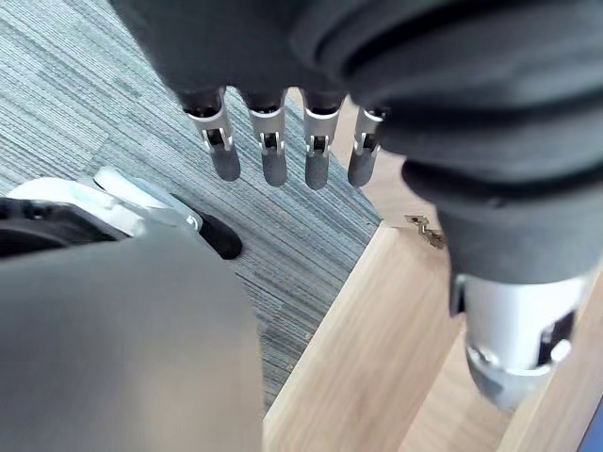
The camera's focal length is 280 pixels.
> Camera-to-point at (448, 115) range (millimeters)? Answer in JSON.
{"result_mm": 44}
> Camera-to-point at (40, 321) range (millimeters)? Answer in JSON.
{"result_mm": 73}
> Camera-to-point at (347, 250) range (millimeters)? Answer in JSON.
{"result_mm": 721}
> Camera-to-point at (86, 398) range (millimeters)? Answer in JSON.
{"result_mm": 71}
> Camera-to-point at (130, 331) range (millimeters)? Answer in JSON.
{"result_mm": 86}
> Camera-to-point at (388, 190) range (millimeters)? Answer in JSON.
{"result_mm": 583}
